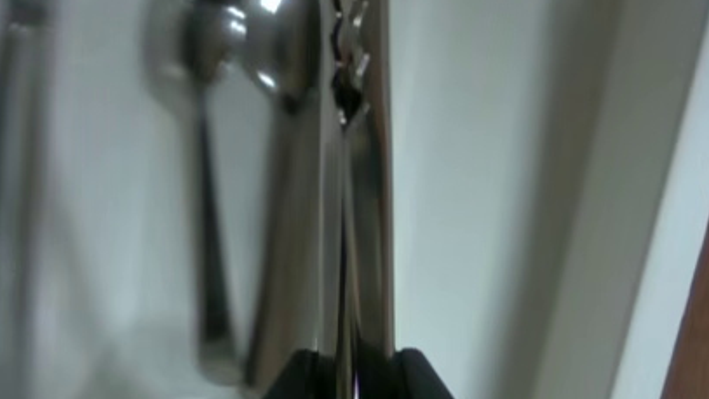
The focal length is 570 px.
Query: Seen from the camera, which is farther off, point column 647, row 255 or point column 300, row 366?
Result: point column 647, row 255
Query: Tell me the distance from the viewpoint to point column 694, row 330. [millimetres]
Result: 234 millimeters
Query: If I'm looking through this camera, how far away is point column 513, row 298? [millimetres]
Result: 232 millimeters
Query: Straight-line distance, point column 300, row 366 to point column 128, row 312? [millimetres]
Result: 194 millimeters
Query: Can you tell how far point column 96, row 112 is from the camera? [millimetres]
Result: 219 millimeters
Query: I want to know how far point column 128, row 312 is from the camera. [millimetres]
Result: 254 millimeters
